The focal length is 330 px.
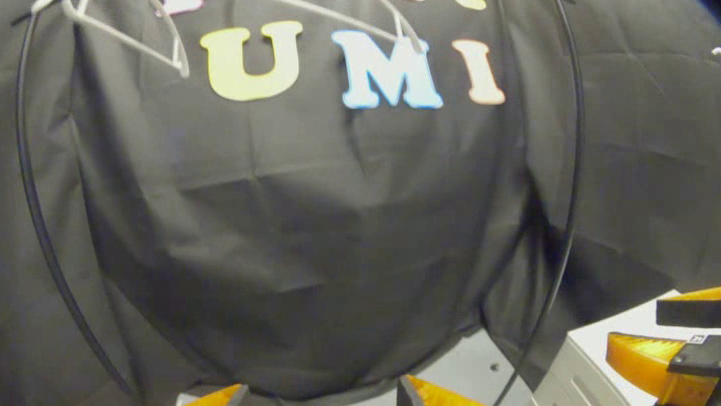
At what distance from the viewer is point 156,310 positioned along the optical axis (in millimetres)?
846

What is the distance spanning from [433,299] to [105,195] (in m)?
1.213

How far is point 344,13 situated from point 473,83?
53.3 cm

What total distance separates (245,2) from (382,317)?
1.341 meters

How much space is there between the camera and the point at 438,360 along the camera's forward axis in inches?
47.75

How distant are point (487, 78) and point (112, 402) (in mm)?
1792

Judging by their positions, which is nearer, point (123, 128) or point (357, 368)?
point (123, 128)

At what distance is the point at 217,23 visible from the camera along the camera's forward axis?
0.829 metres

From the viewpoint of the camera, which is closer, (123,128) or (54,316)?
(54,316)

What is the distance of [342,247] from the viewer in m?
0.946

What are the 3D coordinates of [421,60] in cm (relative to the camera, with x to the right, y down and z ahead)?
(22.3, -55.6, 98.8)

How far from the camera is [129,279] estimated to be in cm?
79.6

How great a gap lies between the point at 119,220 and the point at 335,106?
2.533 ft

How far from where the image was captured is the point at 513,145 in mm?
1184

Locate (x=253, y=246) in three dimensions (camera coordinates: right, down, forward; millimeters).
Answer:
(-308, 143, 878)

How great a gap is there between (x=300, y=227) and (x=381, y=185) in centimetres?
28.2

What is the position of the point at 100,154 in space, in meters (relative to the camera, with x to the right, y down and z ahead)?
(-0.775, -0.192, 0.721)

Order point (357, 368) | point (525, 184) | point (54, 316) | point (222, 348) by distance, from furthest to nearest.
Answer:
point (525, 184) → point (357, 368) → point (222, 348) → point (54, 316)

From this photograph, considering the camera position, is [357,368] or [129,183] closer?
[129,183]

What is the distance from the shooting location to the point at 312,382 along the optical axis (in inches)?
39.14

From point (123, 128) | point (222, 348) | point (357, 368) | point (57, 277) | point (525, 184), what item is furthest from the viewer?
point (525, 184)

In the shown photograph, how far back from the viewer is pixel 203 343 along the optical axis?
2.967ft

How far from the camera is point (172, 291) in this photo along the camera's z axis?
2.737 feet
